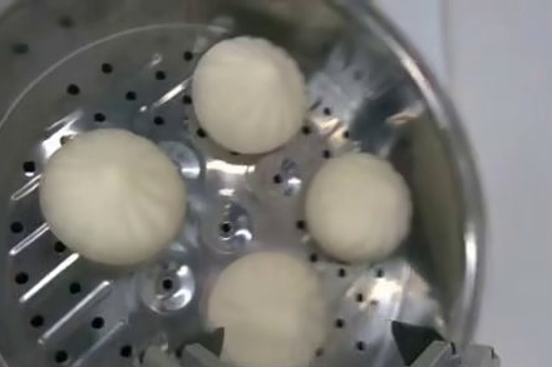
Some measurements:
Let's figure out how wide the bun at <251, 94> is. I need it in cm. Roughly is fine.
I'd estimate 7 centimeters.
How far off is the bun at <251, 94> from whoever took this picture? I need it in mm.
I'd estimate 248 millimeters.
